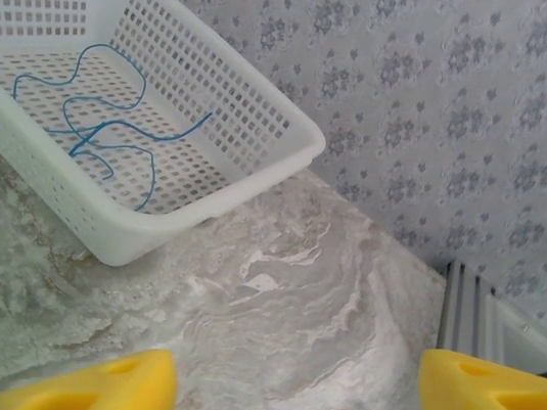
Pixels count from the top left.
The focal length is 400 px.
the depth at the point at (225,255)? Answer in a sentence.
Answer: The z-distance from the camera to the point at (225,255) is 39 centimeters.
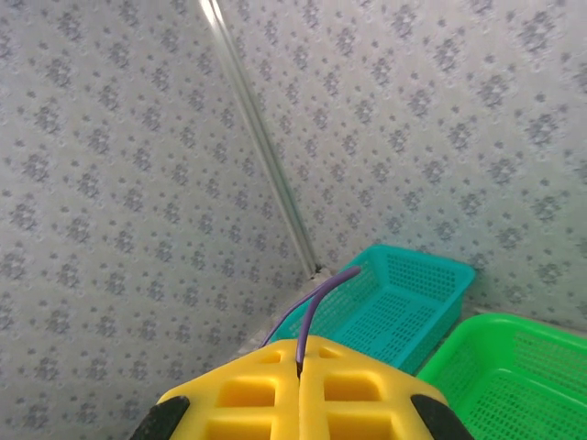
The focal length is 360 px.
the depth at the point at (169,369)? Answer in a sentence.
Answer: The z-distance from the camera to the point at (169,369) is 82 centimeters.
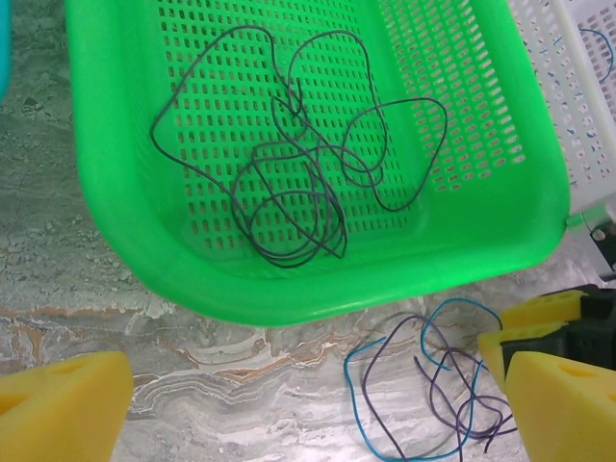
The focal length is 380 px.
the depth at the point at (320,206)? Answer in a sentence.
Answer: The z-distance from the camera to the point at (320,206) is 26 centimeters.
